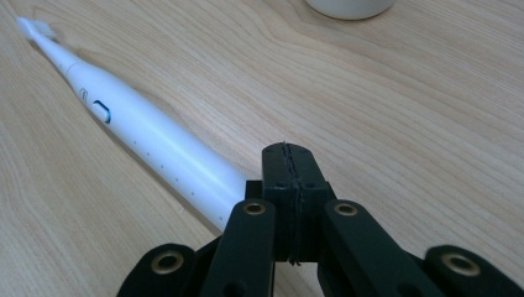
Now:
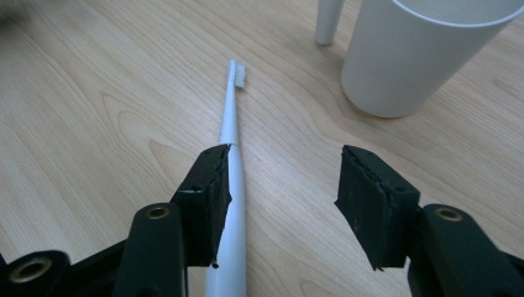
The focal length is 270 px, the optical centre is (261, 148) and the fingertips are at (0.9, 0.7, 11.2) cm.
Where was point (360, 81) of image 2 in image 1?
out of view
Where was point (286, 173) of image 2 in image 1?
[228, 74]
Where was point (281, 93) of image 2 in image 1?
[232, 3]
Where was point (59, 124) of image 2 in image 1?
out of view
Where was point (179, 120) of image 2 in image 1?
[114, 28]
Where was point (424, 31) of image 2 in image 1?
out of view
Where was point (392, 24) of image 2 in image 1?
out of view
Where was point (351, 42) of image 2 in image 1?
out of view
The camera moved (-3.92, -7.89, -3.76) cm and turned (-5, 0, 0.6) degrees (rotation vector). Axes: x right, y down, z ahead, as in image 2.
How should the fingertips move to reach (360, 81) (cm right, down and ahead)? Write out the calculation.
Match in image 1: out of view, so can't triangulate
Depth ~ 19.0 cm
Right of the camera = (x - centre x) * depth / focal length = (360 - 261) * 19.0 / 270 = 7.0 cm
Down from the camera = (y - centre y) * depth / focal length = (81 - 148) * 19.0 / 270 = -4.7 cm
Offset = (right, down, depth) - fingertips = (7.0, -4.7, 19.0) - (0.9, 0.7, 11.2) = (6.1, -5.4, 7.8) cm
If I closed now, would that point be between the fingertips? no
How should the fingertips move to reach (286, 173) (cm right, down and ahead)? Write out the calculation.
Match in image 1: (228, 74)
Lens distortion: small
Corrected for the turn = (228, 74) rotated by (5, 0, -0.6) degrees = (226, 48)
Shift in y = 48 - 173 = -125 px
Pixels from centre = 48 - 148 = -100 px
Depth = (focal length * move down - pixels from centre * move ahead) / shift = (270 * (-7.89) - (-100) * (-3.76)) / (-125) = (-2130.3 - 376) / (-125) = -2506.3 / (-125) = 20.1 cm
Right of the camera = (x - centre x) * depth / focal length = (286 - 261) * 20.1 / 270 = 1.9 cm
Down from the camera = (y - centre y) * depth / focal length = (173 - 148) * 20.1 / 270 = 1.9 cm
Offset = (right, down, depth) - fingertips = (1.9, 1.9, 20.1) - (0.9, 0.7, 11.2) = (1.0, 1.2, 8.9) cm
If I closed now, would that point be between the fingertips? no
